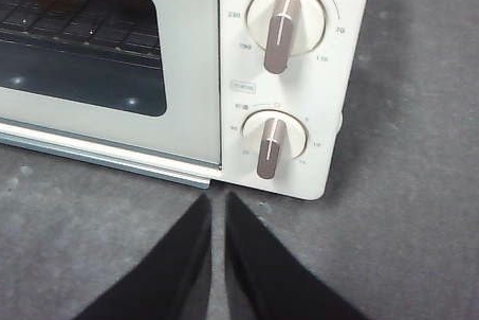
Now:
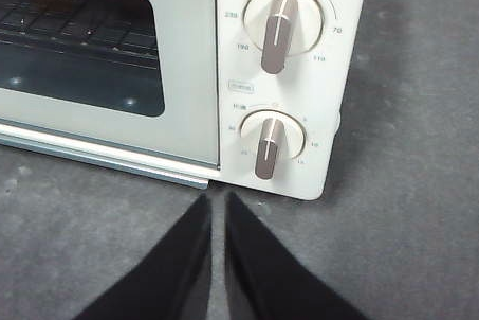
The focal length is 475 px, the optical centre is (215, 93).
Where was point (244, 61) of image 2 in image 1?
[247, 61]
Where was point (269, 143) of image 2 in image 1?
[271, 143]
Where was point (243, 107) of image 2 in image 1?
[245, 107]
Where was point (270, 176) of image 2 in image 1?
[271, 176]
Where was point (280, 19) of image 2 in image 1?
[283, 19]
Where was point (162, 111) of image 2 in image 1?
[164, 111]
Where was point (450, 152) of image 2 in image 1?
[452, 152]
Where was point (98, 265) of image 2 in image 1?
[100, 264]
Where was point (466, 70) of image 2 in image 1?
[468, 70]
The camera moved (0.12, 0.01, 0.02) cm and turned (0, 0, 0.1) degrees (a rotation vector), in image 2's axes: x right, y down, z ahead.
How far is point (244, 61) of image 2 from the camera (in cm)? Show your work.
Match in image 1: (247, 61)
Lens distortion: small
Without the rotation = (247, 61) rotated by (0, 0, -0.1) degrees = (247, 61)
Parallax in x = 247 - 244 = 3 px, too small to triangulate
Estimated depth: about 23.8 cm
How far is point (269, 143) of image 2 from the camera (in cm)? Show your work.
Match in image 1: (271, 143)
Lens distortion: small
Without the rotation = (271, 143) rotated by (0, 0, -0.1) degrees = (271, 143)
Parallax in x = 271 - 269 = 2 px, too small to triangulate
Estimated depth: about 24.6 cm
